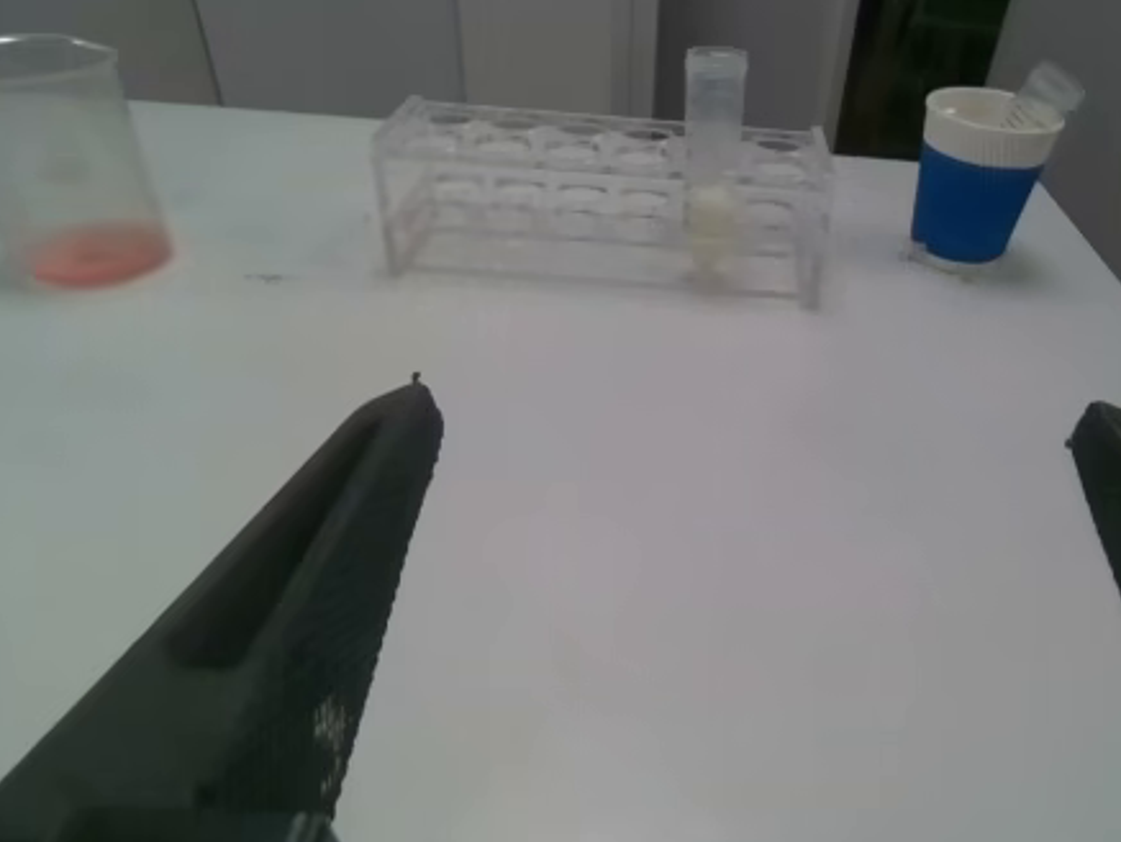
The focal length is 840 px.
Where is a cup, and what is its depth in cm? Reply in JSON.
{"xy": [981, 155], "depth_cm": 45.5}
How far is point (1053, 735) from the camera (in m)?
0.26
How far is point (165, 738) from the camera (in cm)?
6.5
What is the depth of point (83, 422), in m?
0.35
